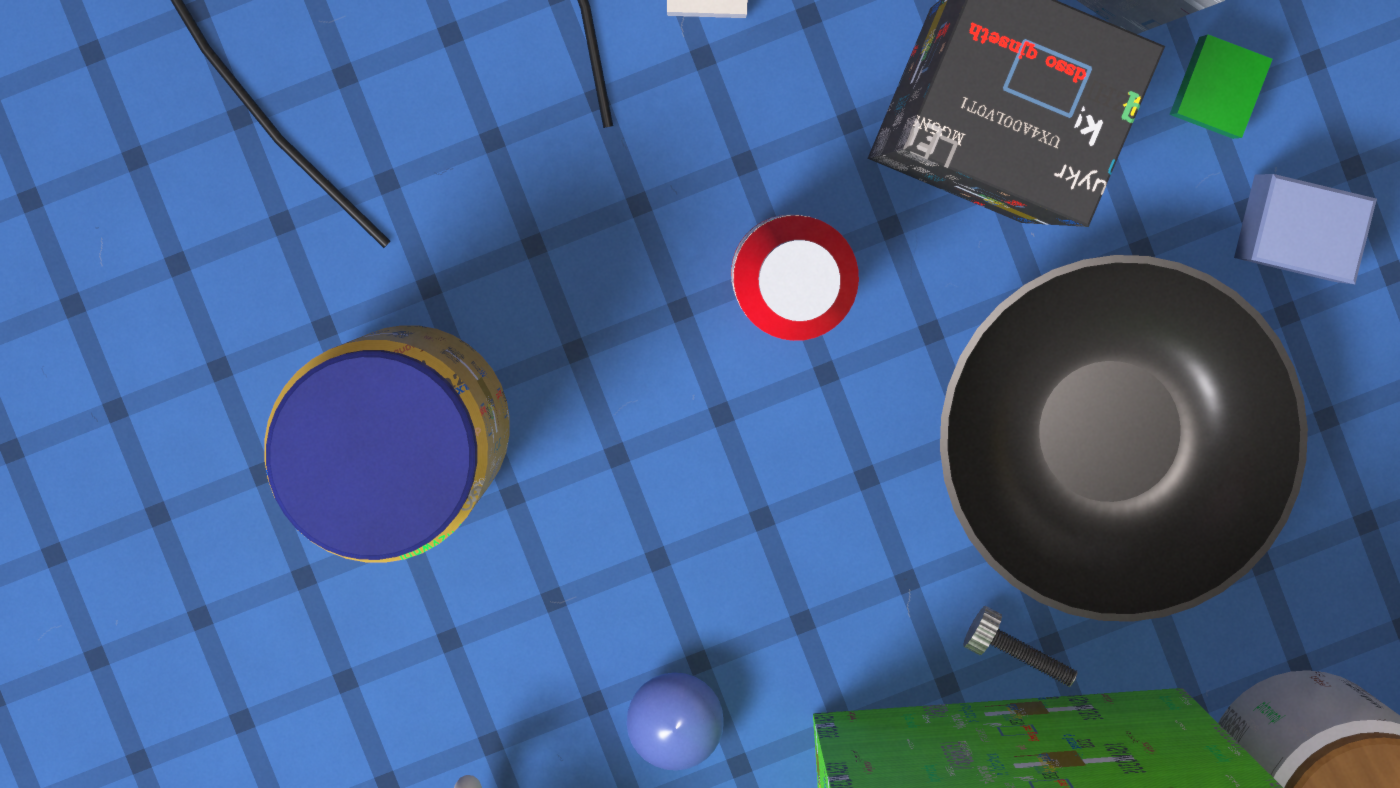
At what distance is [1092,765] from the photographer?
1.03 metres

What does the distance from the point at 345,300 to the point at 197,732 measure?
0.626 feet

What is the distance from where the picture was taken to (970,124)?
0.96 m

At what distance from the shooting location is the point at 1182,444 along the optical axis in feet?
3.81

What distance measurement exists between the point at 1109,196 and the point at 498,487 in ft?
0.92

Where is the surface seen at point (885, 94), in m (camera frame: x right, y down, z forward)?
(0.076, -0.123, 1.155)

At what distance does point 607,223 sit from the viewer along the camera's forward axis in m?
1.16

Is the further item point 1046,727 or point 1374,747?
point 1046,727

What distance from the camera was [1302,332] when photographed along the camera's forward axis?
3.811 feet

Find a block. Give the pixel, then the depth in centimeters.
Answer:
(1305,228), 111.9 centimeters

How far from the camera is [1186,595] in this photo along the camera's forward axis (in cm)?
113.3

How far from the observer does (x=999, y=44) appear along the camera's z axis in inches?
37.65

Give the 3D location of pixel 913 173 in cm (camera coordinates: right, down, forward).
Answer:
(8.5, -8.7, 111.5)

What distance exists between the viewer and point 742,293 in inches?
42.35

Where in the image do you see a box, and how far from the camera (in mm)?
(1017, 106), 958 mm

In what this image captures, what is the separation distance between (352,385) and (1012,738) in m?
0.29

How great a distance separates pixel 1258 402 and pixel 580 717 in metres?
0.31

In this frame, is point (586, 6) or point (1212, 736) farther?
point (586, 6)
